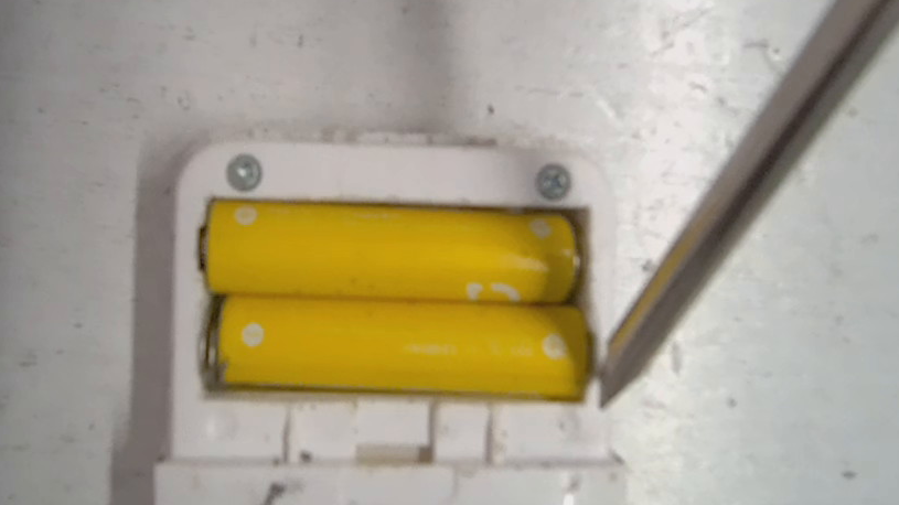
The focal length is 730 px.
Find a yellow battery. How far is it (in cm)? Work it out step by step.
Pixel: (400, 347)
Edges: (207, 341), (588, 353)
Span in the image = sqrt((588 - 207)^2 + (353 - 341)^2) = 381 px
Actual span ≈ 4.1 cm
Distance = focal length * actual span / span in the image = 730 * 4.1 / 381 = 7.9 cm
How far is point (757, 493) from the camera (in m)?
0.102
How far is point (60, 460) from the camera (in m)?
0.096
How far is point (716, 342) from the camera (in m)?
0.102
